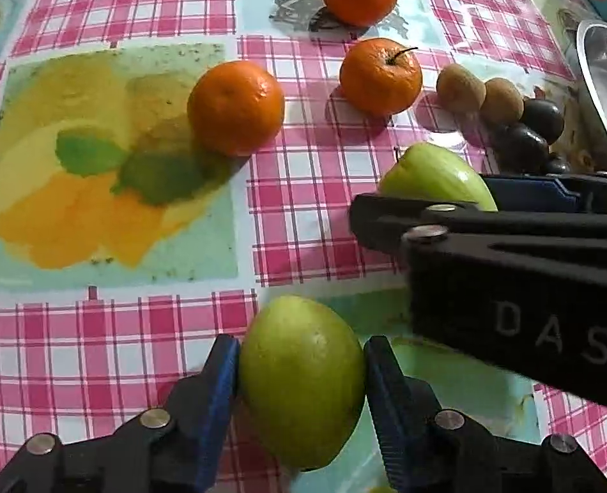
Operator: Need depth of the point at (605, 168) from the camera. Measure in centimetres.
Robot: Estimated at 19.1 centimetres.
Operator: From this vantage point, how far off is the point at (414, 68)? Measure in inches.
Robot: The depth is 5.9 inches.
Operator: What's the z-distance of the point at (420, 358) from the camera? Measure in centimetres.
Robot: The depth is 14.5 centimetres.
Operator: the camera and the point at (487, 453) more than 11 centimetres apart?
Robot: No.
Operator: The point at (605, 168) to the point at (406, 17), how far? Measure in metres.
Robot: approx 0.156 metres
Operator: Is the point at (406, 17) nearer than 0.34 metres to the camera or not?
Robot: Yes.
